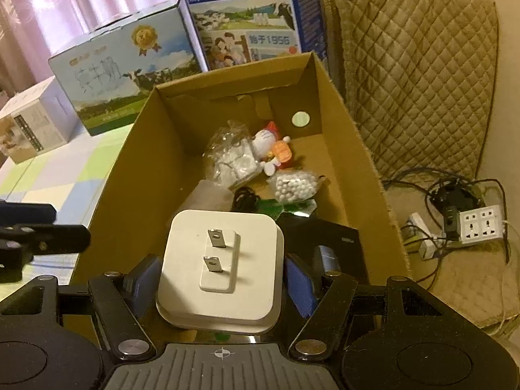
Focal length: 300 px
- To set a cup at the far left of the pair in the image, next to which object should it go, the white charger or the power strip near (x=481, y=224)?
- The white charger
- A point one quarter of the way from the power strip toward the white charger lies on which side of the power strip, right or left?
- Left
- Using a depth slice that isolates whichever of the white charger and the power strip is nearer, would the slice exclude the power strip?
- Yes
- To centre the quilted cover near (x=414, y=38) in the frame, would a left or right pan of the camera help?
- Right
